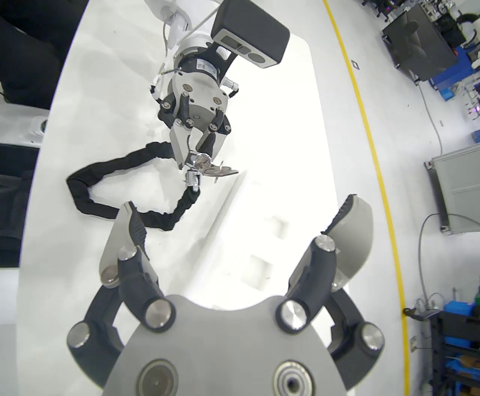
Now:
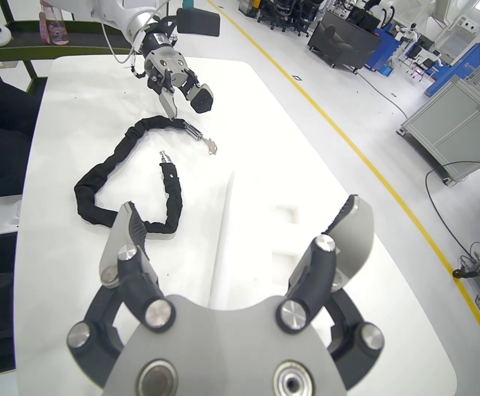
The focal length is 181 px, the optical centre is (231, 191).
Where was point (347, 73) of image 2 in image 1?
[408, 80]
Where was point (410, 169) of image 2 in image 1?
[417, 204]
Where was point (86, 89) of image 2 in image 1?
[129, 25]
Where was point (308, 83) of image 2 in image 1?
[364, 75]
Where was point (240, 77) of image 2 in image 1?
[292, 59]
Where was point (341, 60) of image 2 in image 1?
[408, 64]
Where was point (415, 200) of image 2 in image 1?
[405, 234]
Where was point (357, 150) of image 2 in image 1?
[377, 167]
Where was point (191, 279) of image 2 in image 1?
[179, 253]
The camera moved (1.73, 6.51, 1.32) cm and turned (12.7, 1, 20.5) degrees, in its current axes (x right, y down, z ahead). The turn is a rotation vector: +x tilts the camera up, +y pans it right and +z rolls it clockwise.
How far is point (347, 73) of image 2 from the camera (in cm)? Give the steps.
Same point in image 1: (408, 80)
Lens distortion: too large to triangulate
Depth ~ 294.1 cm
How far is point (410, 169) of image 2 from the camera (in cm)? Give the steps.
Same point in image 1: (417, 204)
Lens distortion: too large to triangulate
Depth ~ 182.8 cm
